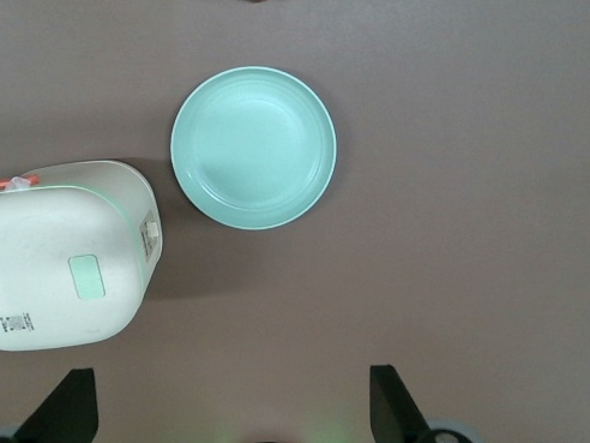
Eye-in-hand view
Q1. Would you mind estimating how wide the plate @ (254, 136) is?
(A) 7.0 cm
(B) 19.7 cm
(C) 33.0 cm
(D) 11.8 cm
A1. B

Q2. Depth to the button @ (84, 267), please.
(A) 42.6 cm
(B) 89.2 cm
A2. A

